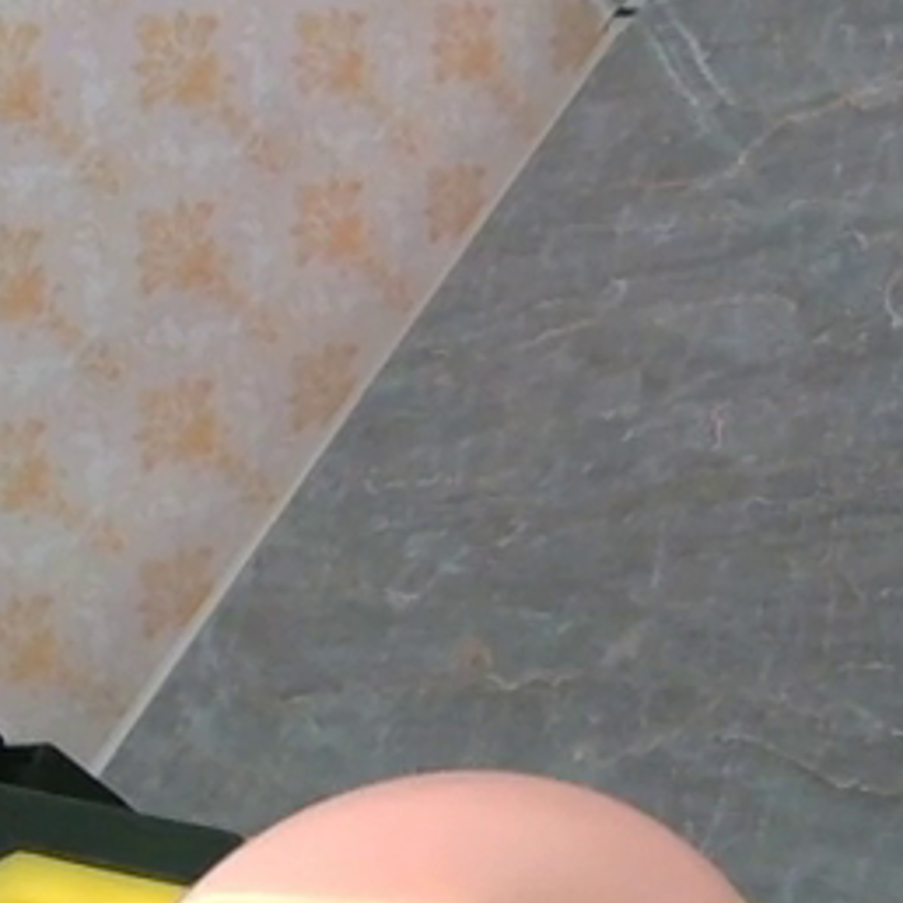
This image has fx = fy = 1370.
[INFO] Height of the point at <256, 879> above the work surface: 325 mm
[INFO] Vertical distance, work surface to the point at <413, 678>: 0 mm
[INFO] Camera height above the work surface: 396 mm
